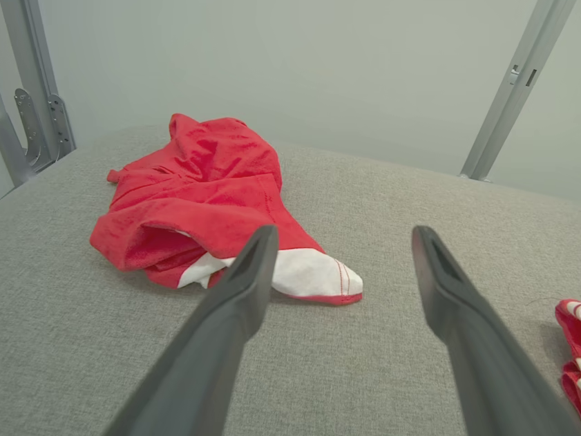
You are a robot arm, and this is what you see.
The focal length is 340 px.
How far is the surface at x=353, y=411 from where the picture was taken (centimetres)? Just the number.
20.2
What distance is there between the surface at x=32, y=253 and the surface at x=207, y=383 (centimetres)? Just the number.
28.3
Is it the case that the surface at x=317, y=51 is closer to the camera than the surface at x=202, y=184? Write 1 for yes and 0 for no.
0
Need depth of the surface at x=32, y=253 from the camera. In centimetres, please. Just the number.
28.0
Which lies at a shorter distance from the camera: the surface at x=207, y=383 or the surface at x=409, y=351?
surface at x=207, y=383
What's the length of the vector from the surface at x=409, y=351 to the surface at x=353, y=411 (centimetres)? Just the number.
6.0
